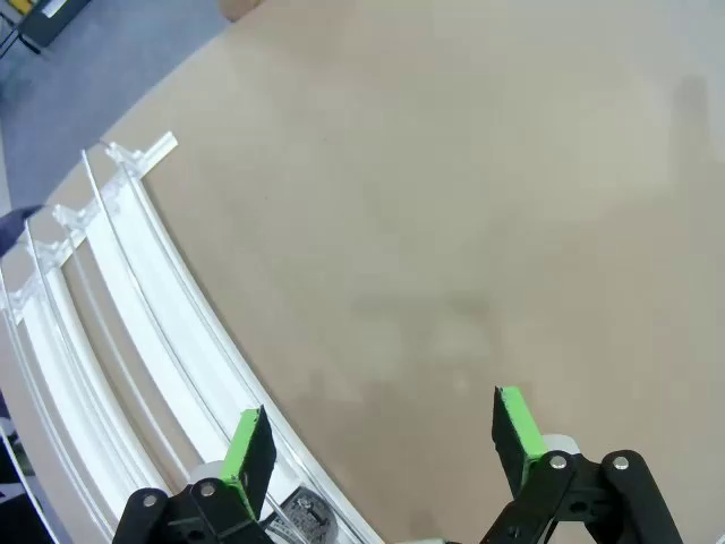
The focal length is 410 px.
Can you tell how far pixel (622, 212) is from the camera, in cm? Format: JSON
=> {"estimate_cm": 23.3}
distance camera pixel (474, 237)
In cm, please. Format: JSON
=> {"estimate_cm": 24.6}
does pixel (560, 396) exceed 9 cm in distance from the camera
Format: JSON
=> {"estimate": true}
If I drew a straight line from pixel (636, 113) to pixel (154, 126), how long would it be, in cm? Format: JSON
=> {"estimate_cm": 37.8}
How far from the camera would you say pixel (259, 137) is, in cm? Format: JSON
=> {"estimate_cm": 27.8}
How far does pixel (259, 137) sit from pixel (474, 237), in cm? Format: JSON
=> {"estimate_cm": 16.4}
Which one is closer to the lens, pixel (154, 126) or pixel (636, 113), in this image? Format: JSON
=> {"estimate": "pixel (636, 113)"}
